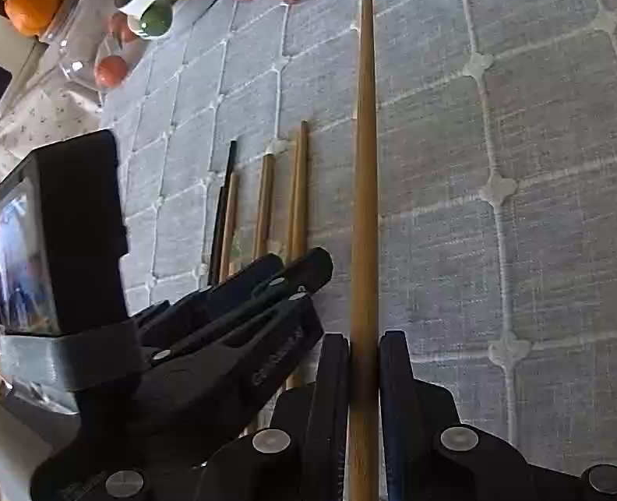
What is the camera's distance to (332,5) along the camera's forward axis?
312mm

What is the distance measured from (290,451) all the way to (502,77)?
0.20m

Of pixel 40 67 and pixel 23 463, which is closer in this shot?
pixel 23 463

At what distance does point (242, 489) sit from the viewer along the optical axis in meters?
0.07

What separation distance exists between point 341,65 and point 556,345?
0.21m

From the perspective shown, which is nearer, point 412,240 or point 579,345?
point 579,345

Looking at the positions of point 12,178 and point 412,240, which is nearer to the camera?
point 12,178

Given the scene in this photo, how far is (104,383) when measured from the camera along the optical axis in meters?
0.12

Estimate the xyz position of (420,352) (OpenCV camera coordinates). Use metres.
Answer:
(0.049, 0.046, 0.208)

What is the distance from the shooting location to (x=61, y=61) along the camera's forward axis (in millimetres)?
517

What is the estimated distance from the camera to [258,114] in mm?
335

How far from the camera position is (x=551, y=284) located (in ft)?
0.57

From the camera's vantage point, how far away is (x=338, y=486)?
2.86 inches

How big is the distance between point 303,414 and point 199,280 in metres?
0.26

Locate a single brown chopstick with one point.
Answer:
(364, 160)

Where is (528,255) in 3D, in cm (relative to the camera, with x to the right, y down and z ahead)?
(9.0, 0.3, 18.3)

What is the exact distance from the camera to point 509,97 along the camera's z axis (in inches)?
8.03
